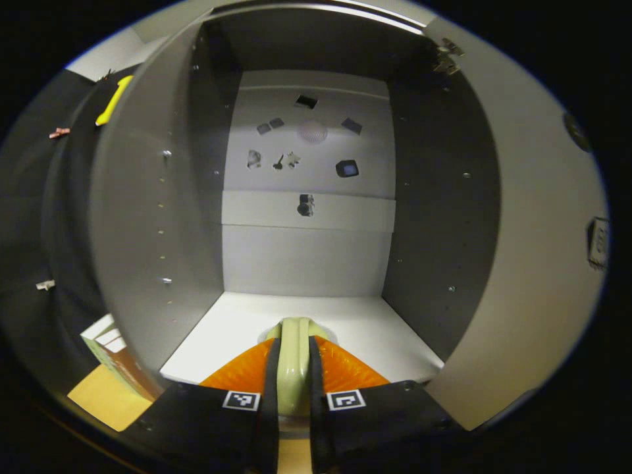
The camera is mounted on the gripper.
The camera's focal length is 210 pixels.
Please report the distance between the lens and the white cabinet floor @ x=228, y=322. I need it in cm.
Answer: 29.9 cm
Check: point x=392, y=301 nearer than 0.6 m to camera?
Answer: Yes
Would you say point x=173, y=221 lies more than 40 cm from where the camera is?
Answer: No
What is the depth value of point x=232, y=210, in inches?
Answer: 15.4 in
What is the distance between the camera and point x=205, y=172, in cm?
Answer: 29.3 cm
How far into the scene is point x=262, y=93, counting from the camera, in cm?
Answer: 36.6 cm
